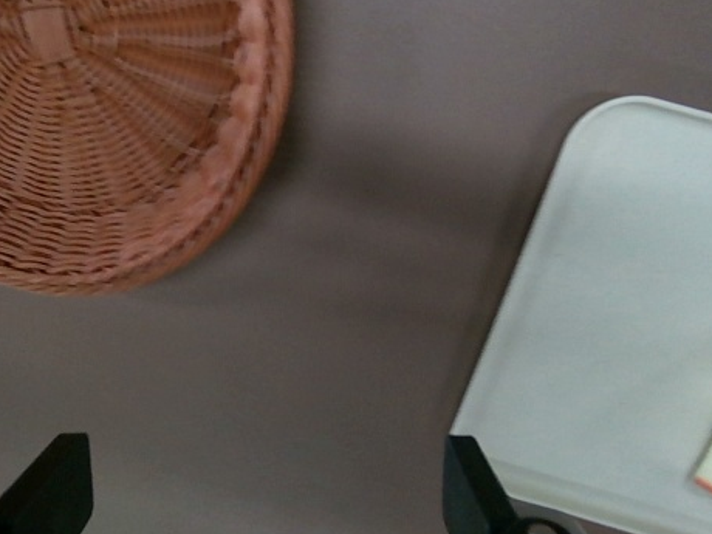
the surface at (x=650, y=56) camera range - 12.6 inches
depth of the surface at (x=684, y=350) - 14.8 inches
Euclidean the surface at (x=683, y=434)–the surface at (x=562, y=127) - 8.4 inches
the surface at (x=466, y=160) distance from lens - 13.7 inches
